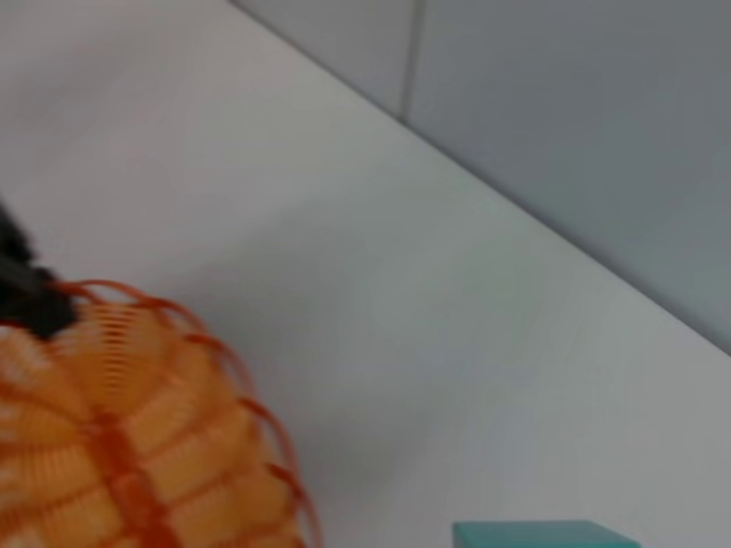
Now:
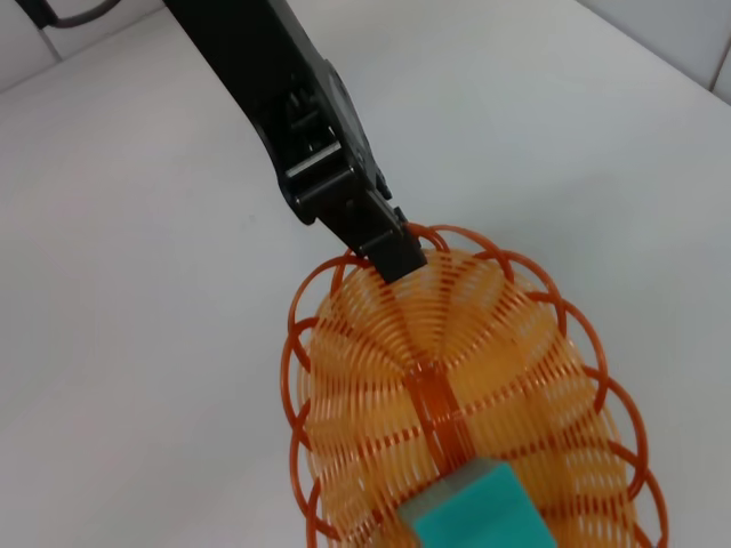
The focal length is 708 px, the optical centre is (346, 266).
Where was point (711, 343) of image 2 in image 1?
[398, 353]
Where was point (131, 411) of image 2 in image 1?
out of view
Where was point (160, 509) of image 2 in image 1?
out of view
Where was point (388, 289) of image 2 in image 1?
[46, 346]
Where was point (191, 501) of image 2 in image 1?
out of view
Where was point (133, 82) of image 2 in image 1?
out of view
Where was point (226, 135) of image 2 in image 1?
out of view
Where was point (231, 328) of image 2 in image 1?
out of view
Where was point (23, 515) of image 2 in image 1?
out of view
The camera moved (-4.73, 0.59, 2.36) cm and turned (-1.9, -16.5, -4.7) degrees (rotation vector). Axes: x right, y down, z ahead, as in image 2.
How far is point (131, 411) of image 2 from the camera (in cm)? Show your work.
Match in image 1: out of view, so can't triangulate
Depth ≈ 41.3 cm
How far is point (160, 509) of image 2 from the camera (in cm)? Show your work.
Match in image 1: out of view, so can't triangulate
Depth ≈ 39.3 cm
